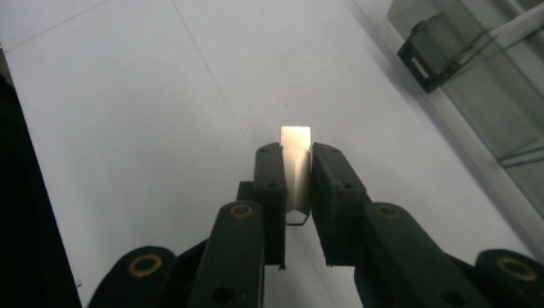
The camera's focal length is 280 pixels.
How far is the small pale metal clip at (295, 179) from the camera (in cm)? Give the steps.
Actual size ≈ 3.4 cm
Edges: (295, 126), (295, 225)
Size in pixels = 225 − 126 = 99 px
Distance from the camera = focal length × actual size / size in pixels = 280 × 3.4 / 99 = 9.6 cm
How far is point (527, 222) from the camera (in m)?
0.13
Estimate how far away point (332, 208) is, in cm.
7.3
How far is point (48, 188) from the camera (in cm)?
15.0
